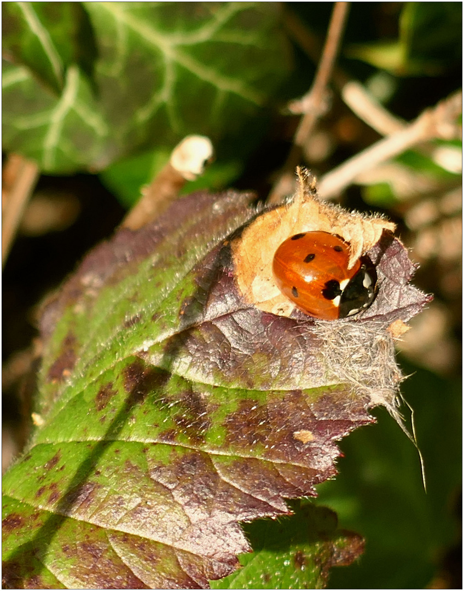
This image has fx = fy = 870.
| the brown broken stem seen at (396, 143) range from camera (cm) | 7 |
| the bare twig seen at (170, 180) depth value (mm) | 71 |
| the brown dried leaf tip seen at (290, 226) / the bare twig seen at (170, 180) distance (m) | 0.02 |
